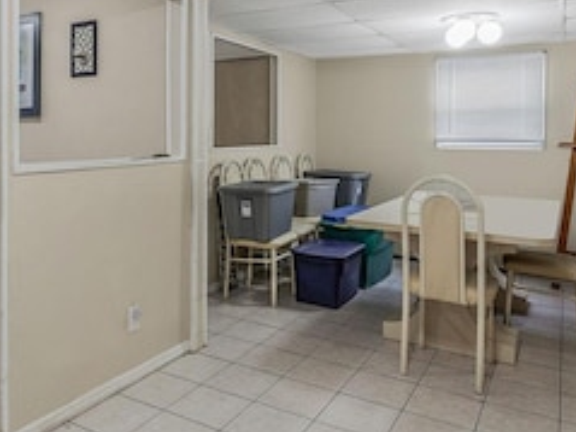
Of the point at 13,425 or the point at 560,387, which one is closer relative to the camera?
the point at 13,425

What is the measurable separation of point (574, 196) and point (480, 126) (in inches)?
38.5

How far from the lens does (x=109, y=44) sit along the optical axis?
121 inches

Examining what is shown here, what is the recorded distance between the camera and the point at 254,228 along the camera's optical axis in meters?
4.07

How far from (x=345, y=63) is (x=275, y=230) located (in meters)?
2.50

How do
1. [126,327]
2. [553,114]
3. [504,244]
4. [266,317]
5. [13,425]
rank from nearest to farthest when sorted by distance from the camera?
[13,425] < [126,327] < [504,244] < [266,317] < [553,114]

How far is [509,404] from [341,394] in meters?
0.77

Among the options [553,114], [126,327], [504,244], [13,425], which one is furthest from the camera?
[553,114]

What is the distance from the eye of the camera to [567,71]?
503cm

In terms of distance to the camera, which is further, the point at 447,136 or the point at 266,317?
the point at 447,136

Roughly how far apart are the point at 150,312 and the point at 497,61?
411 centimetres

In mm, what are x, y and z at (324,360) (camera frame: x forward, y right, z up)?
(3228, 154, -750)

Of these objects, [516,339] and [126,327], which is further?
[516,339]

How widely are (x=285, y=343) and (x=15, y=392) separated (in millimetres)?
1646

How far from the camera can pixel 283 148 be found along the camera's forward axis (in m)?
5.33

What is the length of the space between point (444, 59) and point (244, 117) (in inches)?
82.3

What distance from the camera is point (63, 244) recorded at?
228 cm

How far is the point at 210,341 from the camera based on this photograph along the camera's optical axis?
11.1ft

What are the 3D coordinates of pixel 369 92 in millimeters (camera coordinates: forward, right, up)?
(5717, 815, 1374)

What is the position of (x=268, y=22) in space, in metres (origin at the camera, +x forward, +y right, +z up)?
(3.98, -0.18, 1.54)

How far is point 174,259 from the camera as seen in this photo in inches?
118

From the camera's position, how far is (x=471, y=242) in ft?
10.7

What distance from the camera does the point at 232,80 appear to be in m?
5.06
